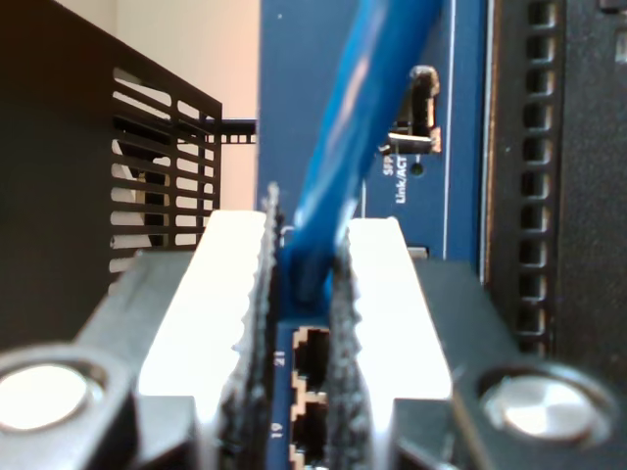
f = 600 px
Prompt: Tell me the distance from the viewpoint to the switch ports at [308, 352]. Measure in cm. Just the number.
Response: 11.7

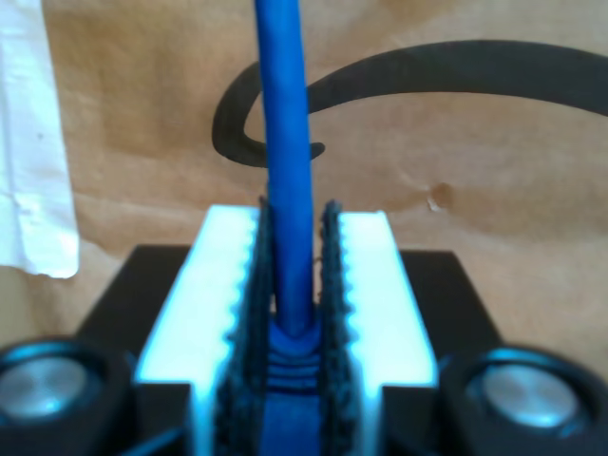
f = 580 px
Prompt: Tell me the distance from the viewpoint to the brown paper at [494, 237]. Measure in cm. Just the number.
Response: 29.1

